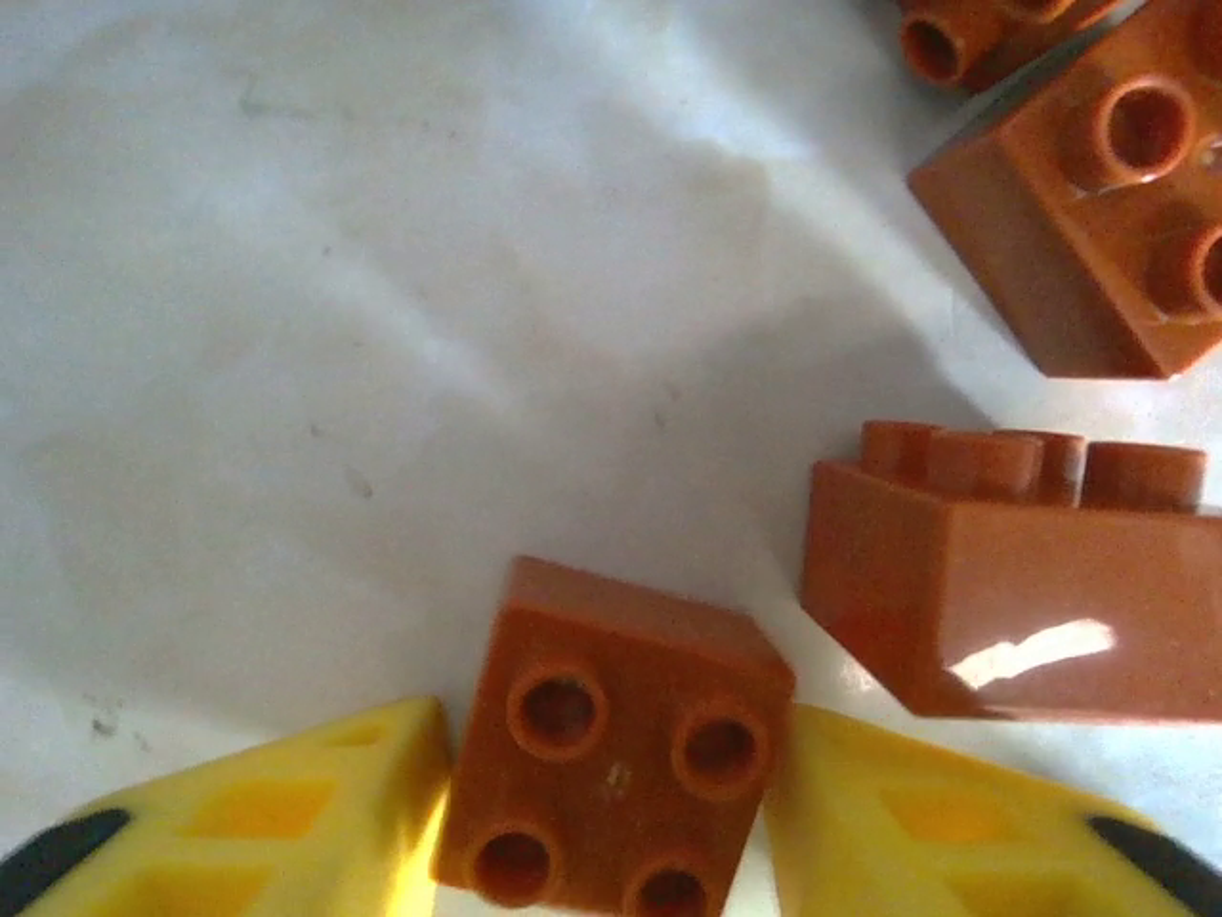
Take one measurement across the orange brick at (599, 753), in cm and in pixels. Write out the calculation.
True size ≈ 3.0 cm
Endpoints: (471, 719), (761, 797)
Apparent size = √((761 - 471)² + (797 - 719)²) = 300 px
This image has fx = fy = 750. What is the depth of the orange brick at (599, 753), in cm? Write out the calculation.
Depth = focal length × true size / apparent size = 750 × 3.0 / 300 = 7.5 cm
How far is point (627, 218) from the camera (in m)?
0.09
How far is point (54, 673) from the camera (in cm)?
9.1
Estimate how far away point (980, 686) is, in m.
0.07
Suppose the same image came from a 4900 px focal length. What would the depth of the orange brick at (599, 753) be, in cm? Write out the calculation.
Depth = focal length × true size / apparent size = 4900 × 3.0 / 300 = 49.0 cm
